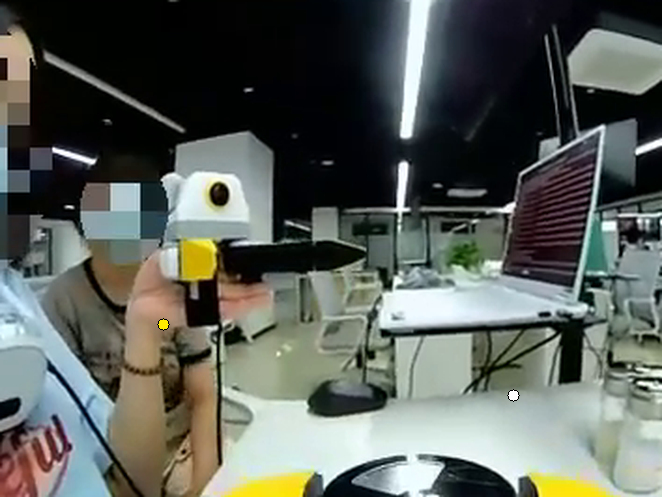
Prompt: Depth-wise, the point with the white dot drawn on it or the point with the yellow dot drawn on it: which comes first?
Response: point with the yellow dot drawn on it

